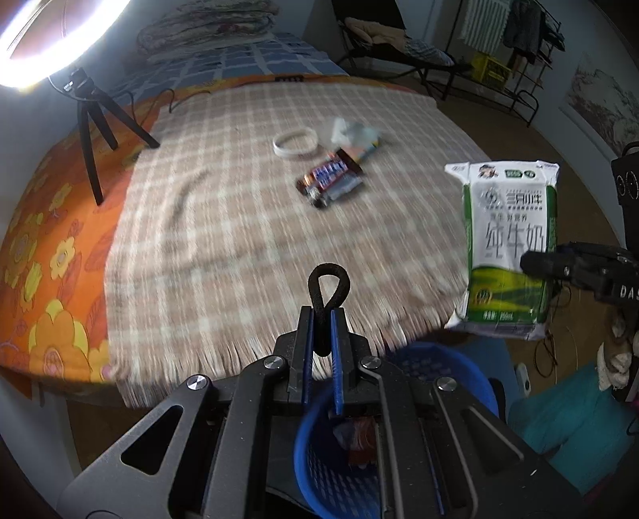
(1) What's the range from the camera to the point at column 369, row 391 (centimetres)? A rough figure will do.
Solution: 7cm.
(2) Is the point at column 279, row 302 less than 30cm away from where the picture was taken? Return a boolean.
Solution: True
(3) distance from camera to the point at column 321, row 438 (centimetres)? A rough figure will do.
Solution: 32cm.
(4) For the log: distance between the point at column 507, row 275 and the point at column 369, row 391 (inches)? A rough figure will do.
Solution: 6in.
